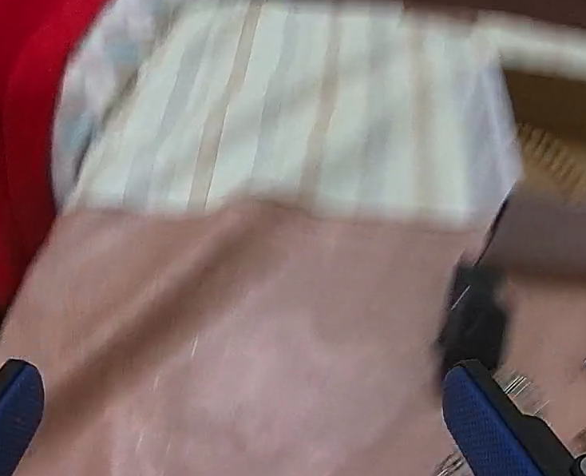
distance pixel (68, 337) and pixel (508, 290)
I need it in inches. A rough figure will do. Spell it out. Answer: Eleven inches
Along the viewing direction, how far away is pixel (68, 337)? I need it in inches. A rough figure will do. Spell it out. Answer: Eleven inches
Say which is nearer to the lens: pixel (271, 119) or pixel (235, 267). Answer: Pixel (235, 267)
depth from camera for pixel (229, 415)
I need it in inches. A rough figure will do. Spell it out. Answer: Ten inches
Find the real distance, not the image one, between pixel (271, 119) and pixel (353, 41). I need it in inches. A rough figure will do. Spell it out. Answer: Five inches
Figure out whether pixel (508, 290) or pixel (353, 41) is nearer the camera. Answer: Pixel (508, 290)
